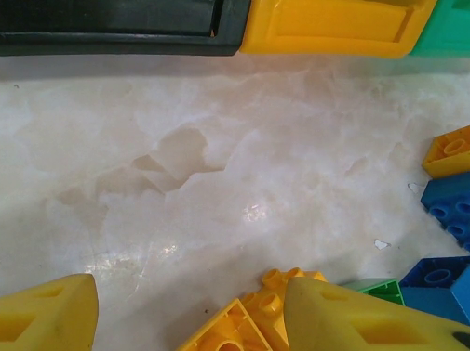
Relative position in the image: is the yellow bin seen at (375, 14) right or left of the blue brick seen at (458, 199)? left
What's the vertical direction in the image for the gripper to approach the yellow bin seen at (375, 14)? up
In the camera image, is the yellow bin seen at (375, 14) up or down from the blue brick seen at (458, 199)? up
